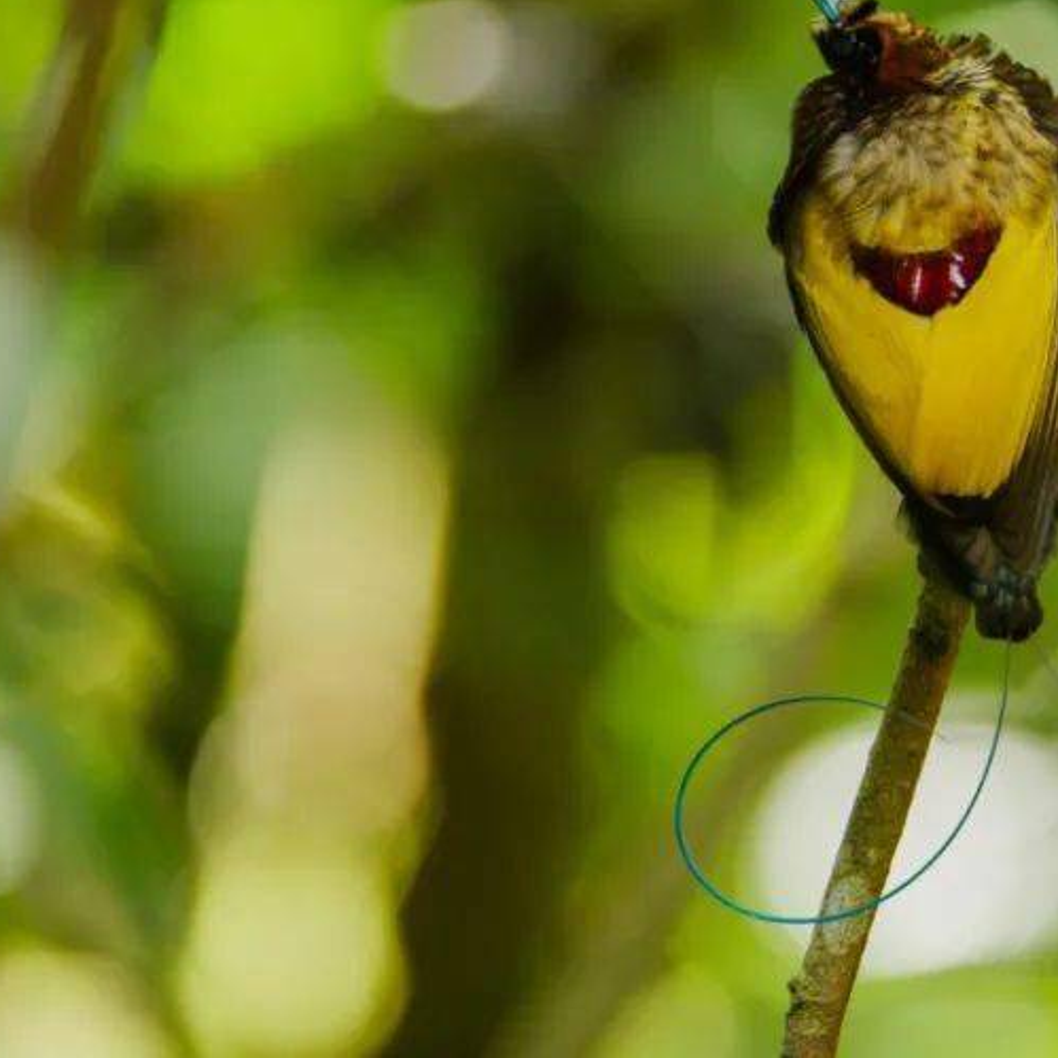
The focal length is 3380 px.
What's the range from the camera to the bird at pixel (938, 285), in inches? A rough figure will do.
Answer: 34
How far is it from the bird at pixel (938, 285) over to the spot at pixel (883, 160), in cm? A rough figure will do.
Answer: 3
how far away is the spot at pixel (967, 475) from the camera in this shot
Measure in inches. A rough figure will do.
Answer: 34
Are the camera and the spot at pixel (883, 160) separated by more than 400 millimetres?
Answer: Yes.
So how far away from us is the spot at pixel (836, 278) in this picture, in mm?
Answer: 855
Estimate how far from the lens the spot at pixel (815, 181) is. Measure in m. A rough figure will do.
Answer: 0.86
